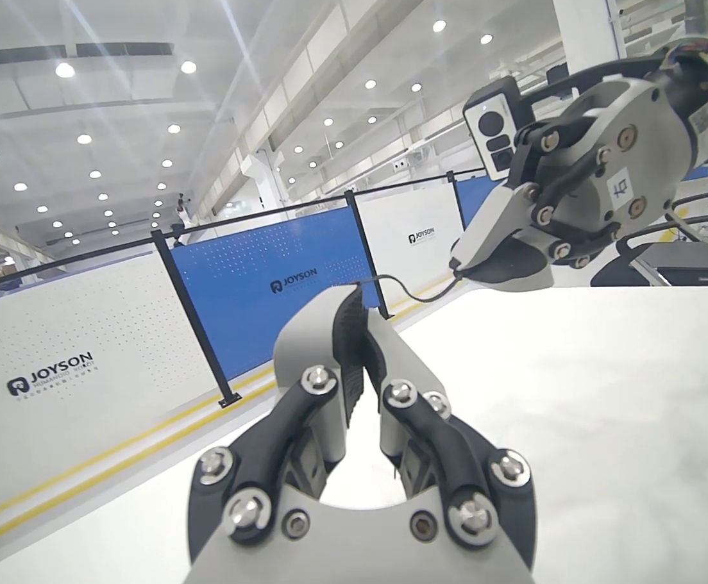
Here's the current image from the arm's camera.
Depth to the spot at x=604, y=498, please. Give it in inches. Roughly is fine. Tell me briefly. The spot at x=604, y=498 is at a depth of 8 inches.
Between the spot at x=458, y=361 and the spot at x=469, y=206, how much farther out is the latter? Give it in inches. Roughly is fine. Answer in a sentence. The extra depth of the spot at x=469, y=206 over the spot at x=458, y=361 is 114 inches.
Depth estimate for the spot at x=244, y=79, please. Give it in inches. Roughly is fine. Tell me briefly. The depth of the spot at x=244, y=79 is 183 inches.
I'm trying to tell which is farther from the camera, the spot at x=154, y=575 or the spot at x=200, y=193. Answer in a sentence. When the spot at x=154, y=575 and the spot at x=200, y=193 are compared by camera distance, the farther is the spot at x=200, y=193.
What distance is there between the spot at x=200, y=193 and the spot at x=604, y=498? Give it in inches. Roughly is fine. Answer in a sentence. Measured in 3D, the distance from the spot at x=200, y=193 to the spot at x=604, y=498 is 303 inches.
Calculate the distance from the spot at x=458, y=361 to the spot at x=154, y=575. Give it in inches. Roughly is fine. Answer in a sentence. Measured in 3D, the distance from the spot at x=458, y=361 to the spot at x=154, y=575 is 17 inches.
